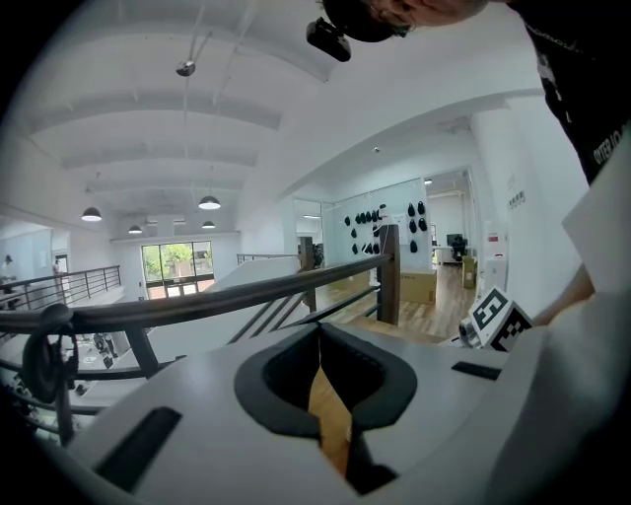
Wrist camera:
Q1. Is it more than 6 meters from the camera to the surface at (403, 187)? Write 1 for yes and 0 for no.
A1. 0

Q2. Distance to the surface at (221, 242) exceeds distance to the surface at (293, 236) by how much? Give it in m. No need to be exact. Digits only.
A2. 2.2

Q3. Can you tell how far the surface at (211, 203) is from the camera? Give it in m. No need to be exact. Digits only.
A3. 2.9

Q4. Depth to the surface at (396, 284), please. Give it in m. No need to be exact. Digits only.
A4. 1.3

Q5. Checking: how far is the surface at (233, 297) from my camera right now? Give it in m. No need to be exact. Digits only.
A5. 0.4

